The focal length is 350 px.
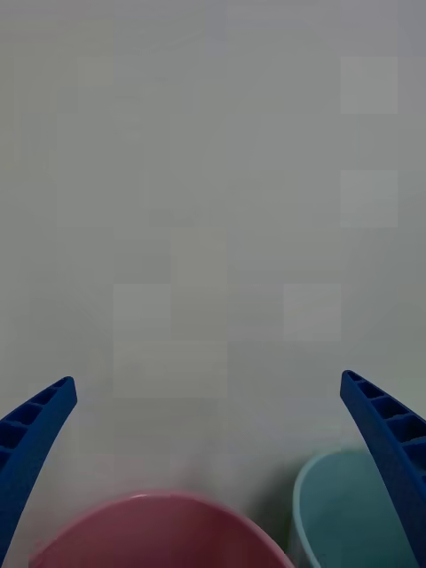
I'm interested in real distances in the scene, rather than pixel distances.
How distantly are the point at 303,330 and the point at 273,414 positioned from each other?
0.235 feet

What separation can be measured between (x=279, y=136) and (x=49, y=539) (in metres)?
0.281

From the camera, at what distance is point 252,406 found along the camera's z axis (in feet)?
0.857

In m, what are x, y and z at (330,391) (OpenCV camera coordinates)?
(0.097, 0.086, 0.283)

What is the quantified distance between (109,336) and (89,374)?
0.089 feet

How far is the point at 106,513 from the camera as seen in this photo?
224mm

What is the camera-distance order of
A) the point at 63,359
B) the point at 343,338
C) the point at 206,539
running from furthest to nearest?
1. the point at 343,338
2. the point at 206,539
3. the point at 63,359

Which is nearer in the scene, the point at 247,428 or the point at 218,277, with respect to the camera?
the point at 218,277

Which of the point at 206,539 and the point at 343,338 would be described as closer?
the point at 206,539

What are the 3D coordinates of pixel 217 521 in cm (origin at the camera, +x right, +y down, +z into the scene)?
(0.4, 15.9, 23.3)

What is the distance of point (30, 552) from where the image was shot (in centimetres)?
23.0

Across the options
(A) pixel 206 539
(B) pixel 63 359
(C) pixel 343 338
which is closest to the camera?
(B) pixel 63 359

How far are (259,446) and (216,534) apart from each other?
2.66 inches

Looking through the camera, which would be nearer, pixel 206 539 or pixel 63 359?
pixel 63 359

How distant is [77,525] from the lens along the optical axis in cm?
21.1

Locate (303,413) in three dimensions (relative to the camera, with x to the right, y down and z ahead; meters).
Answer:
(0.074, 0.103, 0.280)

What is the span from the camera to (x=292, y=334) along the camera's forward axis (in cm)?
25.4

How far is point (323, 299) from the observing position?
0.837ft

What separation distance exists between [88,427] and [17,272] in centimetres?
10.7

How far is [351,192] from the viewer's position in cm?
24.1

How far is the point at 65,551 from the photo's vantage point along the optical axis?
0.207m

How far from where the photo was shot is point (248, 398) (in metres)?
0.258

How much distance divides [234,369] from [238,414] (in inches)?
1.54
